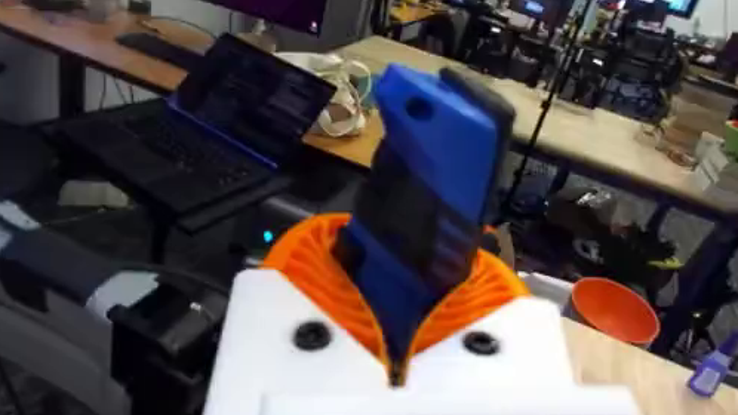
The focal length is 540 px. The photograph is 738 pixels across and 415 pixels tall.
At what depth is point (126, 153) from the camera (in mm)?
875

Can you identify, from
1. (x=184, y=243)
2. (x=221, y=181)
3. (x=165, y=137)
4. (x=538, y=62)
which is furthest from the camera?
(x=538, y=62)

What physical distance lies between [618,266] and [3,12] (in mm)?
2245

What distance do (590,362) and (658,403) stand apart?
9.4cm

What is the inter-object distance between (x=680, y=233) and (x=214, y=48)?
2.652 m

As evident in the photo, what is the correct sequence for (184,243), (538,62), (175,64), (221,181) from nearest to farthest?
(221,181), (175,64), (184,243), (538,62)

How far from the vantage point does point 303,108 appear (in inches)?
38.52

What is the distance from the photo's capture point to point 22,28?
1561 millimetres

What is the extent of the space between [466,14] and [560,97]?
1.221 metres

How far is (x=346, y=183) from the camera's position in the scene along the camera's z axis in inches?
54.55

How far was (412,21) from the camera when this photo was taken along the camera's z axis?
3.323 meters

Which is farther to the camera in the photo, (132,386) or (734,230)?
(734,230)

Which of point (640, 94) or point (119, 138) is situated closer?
point (119, 138)

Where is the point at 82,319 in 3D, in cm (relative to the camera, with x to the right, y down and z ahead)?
(-20.0, 7.8, 38.4)

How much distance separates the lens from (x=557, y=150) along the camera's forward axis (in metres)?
1.783

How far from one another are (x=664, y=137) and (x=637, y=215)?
0.478 meters

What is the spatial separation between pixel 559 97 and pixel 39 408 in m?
2.138

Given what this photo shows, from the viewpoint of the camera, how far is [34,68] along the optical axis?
1942mm

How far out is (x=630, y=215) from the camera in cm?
239.7

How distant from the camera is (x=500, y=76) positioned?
99.45 inches

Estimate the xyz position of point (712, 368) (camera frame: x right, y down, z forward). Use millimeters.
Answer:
(454, 213, 719)

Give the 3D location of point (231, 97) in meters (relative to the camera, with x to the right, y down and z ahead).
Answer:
(-0.255, -0.207, 1.006)

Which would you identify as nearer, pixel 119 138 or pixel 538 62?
pixel 119 138
